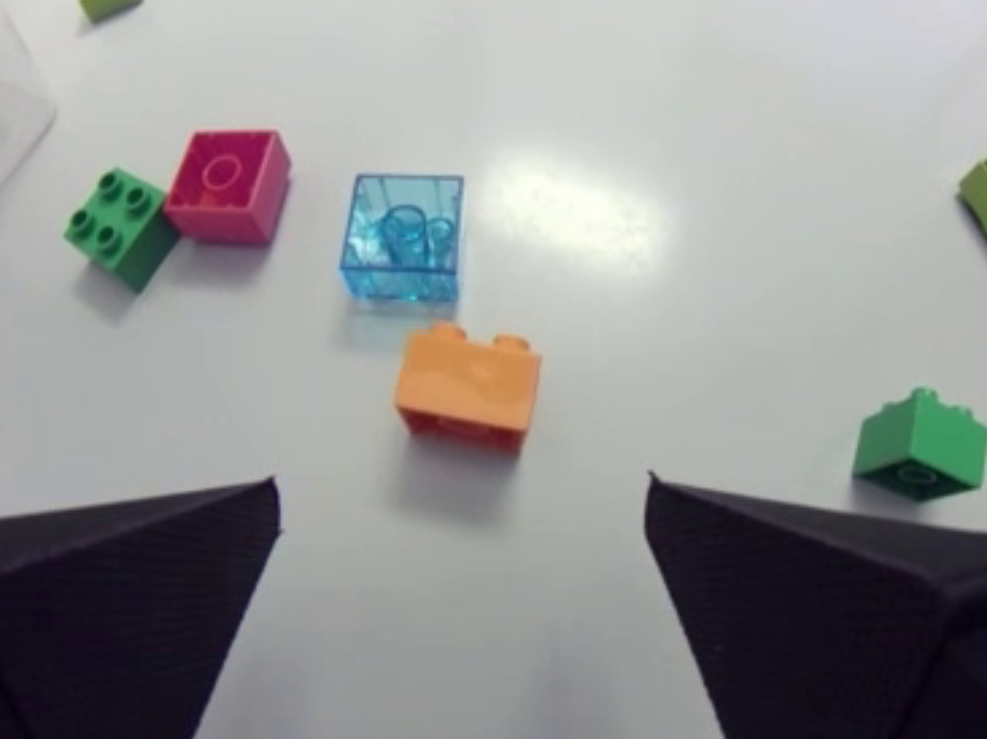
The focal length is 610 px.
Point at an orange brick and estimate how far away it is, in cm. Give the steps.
Pixel: (465, 384)
Opposite edges: (401, 371), (535, 400)
Size in pixels = √((535 - 401)² + (400 - 371)²) = 137 px
Real size ≈ 3.2 cm
Depth = focal length · real size / size in pixels = 610 · 3.2 / 137 = 14.2 cm
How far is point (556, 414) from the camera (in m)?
0.169
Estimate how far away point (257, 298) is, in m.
0.185
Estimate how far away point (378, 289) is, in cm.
17.2
